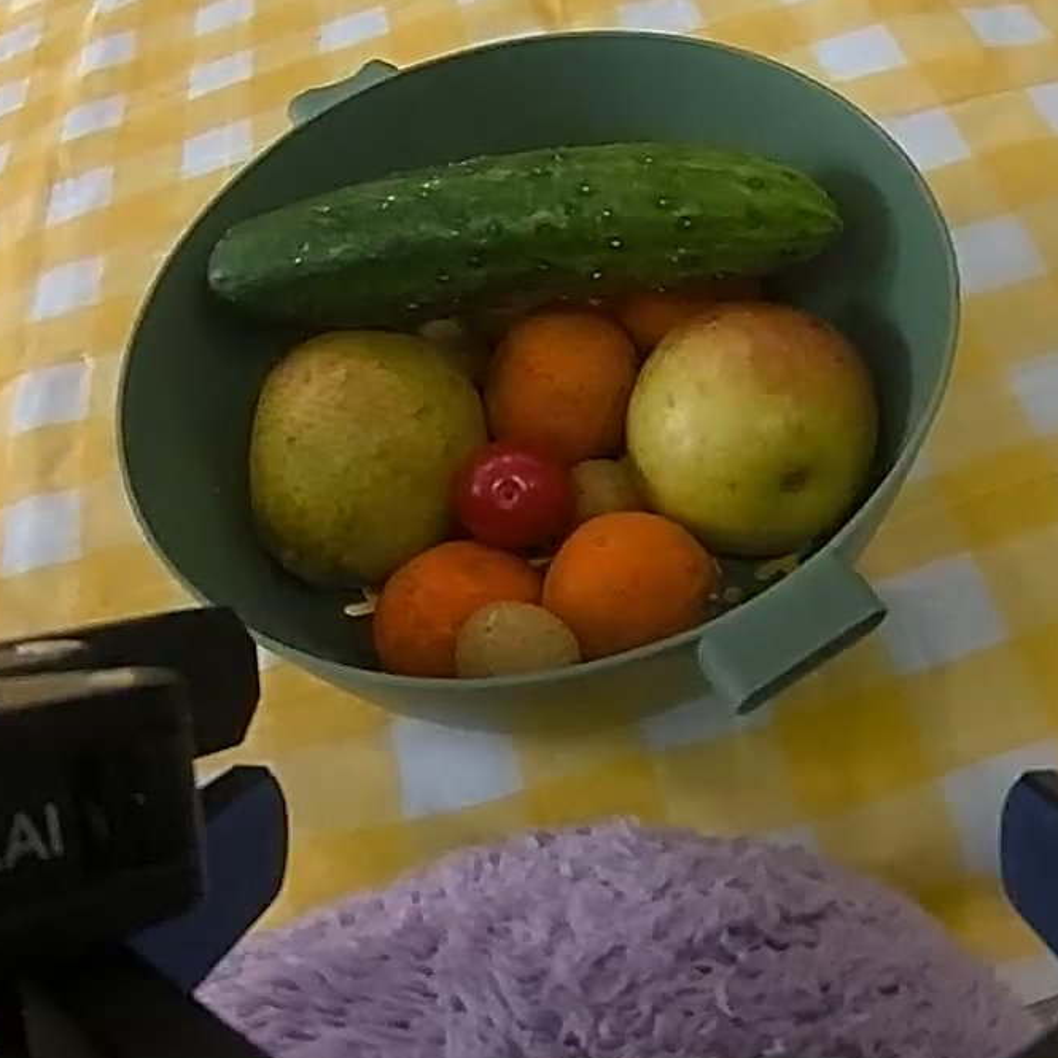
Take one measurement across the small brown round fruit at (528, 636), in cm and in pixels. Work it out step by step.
Physical span ≈ 2.4 cm
Edge pixels: (456, 643), (572, 633)
Apparent span = sqrt((572 - 456)^2 + (643 - 633)^2) = 116 px
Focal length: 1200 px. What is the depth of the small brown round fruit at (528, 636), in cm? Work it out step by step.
Distance from the camera = focal length * physical span / apparent span = 1200 * 2.4 / 116 = 24.8 cm
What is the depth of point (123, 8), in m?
0.521
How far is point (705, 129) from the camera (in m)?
0.313
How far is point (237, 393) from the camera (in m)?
0.293
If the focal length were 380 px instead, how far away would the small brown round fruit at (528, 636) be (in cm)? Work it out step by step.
Distance from the camera = focal length * physical span / apparent span = 380 * 2.4 / 116 = 7.9 cm
